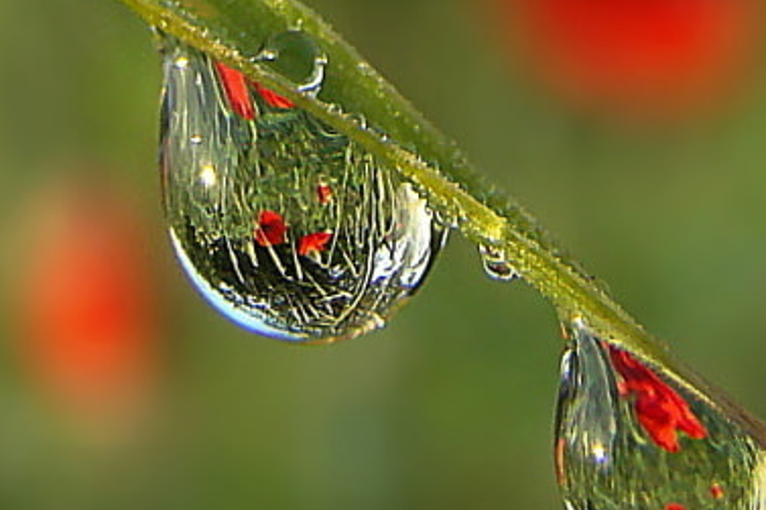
The distance between the camera and the blurred red flower seen at (86,305) comes out to 74 cm.
From the blurred red flower seen at (86,305) to the spot at (287,460) it is 5 cm.
In camera coordinates, the spot at (76,232) has a depth of 76 cm.
The spot at (287,460) appears at a camera distance of 74 cm.
The scene depth at the spot at (531,153) is 84 cm.
The 3D distance between the spot at (531,153) and the spot at (76,232) comes to 12 cm.
The image puts the spot at (124,399) at a depth of 76 cm.
